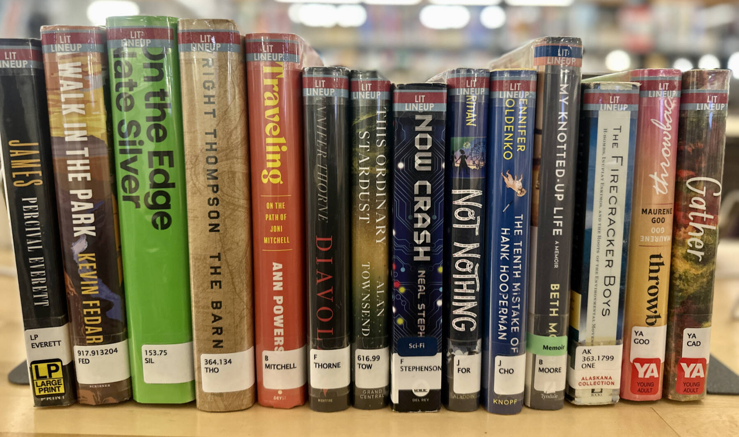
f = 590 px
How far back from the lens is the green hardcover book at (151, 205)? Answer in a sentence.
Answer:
Its depth is about 36.9 cm.
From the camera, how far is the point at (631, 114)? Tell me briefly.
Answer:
36.8 cm, roughly.
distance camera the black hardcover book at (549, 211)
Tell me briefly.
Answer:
Depth: 37.1 cm.
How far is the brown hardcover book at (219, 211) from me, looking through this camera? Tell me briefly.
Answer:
Maybe 36.8 cm.
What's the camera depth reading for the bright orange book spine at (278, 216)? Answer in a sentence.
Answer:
That's 37.1 cm.
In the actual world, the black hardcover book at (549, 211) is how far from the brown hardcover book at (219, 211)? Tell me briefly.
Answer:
Somewhere around 20.7 cm.
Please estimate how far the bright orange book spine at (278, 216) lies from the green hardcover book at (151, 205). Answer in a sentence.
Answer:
My estimate is 8.0 cm.
